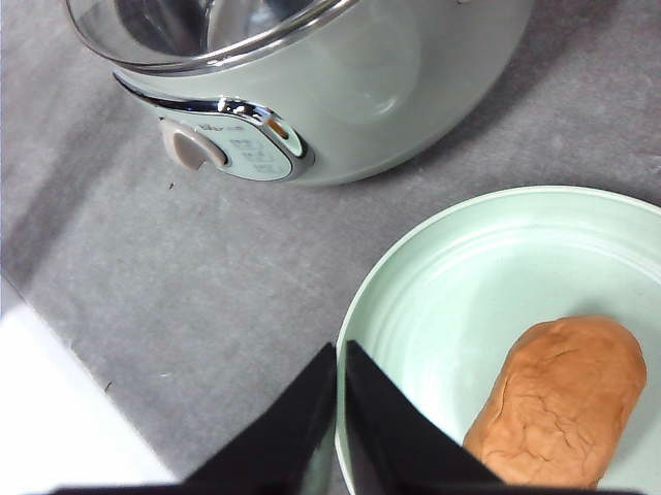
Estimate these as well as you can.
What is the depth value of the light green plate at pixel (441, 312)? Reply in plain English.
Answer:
Somewhere near 10.1 inches.
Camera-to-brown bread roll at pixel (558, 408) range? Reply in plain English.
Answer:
It's 6.9 inches away.
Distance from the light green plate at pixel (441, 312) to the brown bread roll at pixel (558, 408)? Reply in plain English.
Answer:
Roughly 3.4 inches in a straight line.
